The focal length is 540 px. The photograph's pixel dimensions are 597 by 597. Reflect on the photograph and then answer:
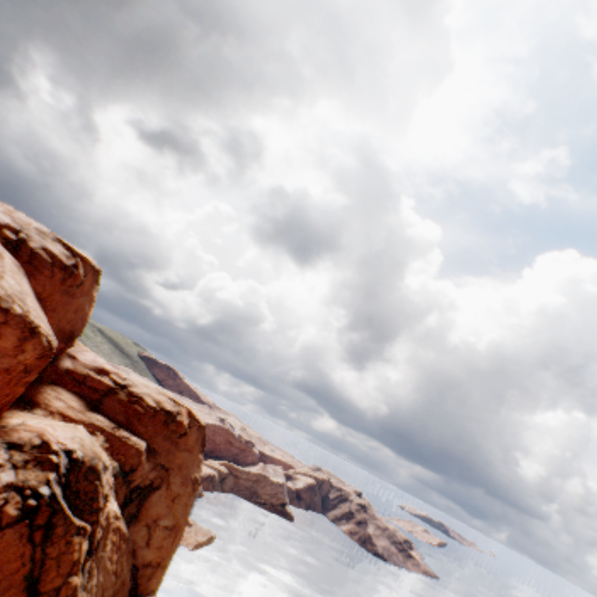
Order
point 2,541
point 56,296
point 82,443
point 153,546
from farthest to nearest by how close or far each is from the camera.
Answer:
point 153,546
point 56,296
point 82,443
point 2,541

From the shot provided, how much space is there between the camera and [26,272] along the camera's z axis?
147 feet

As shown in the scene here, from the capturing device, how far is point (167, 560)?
56.9 metres

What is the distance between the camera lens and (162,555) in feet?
183

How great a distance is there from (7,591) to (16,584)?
53cm

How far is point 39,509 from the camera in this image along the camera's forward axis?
33417 millimetres

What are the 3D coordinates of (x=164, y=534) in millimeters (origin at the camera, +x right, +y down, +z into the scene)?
(-13922, 25136, 55562)

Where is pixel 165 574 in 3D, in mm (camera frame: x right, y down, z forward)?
(-15889, 33668, 63379)

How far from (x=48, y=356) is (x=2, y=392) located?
372 cm

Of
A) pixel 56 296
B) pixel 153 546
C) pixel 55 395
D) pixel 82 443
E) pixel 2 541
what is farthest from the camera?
pixel 153 546

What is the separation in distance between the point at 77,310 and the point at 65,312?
75.3 inches

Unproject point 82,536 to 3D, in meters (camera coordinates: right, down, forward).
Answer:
(-14.63, 16.55, 36.78)

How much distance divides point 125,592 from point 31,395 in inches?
750

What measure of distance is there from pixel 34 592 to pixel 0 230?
26.0 meters

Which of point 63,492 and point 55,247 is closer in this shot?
point 63,492

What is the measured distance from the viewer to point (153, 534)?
178 ft

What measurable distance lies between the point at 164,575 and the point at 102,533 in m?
18.6

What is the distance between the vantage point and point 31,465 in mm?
34818

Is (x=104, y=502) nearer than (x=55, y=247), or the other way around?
(x=104, y=502)

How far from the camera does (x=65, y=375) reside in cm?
5249

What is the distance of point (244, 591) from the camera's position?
227ft

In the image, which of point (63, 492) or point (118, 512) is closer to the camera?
point (63, 492)

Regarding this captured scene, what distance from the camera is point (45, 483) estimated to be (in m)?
34.6
